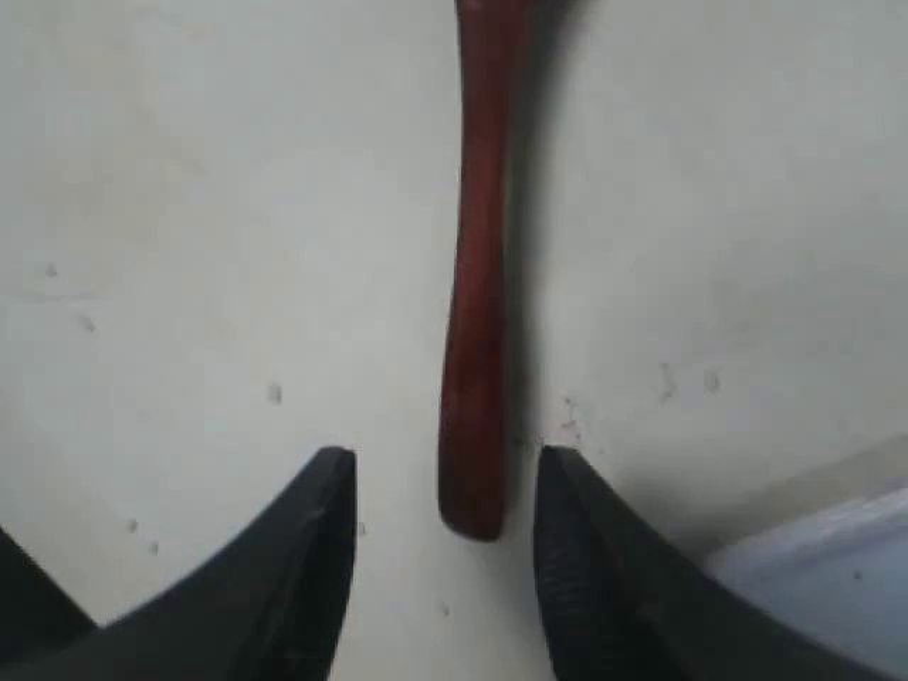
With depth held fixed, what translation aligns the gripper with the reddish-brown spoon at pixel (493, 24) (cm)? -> right: 0.7 centimeters, up: 7.6 centimeters
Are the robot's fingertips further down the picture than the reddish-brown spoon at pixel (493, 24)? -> yes
